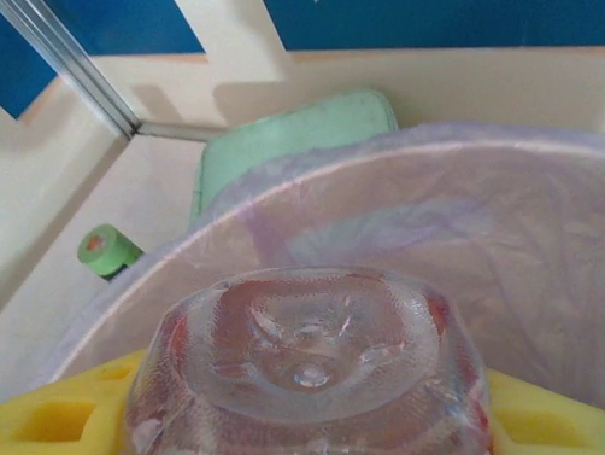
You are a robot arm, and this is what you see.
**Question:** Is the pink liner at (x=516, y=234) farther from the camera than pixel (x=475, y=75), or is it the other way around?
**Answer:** pixel (x=475, y=75)

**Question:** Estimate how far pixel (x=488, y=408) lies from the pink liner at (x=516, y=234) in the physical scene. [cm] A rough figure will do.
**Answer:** 12

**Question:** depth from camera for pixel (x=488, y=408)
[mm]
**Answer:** 71

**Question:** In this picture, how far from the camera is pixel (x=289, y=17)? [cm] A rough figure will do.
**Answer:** 49

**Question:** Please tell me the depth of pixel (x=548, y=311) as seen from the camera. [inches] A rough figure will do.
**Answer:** 8

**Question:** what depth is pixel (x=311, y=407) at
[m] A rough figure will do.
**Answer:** 0.06

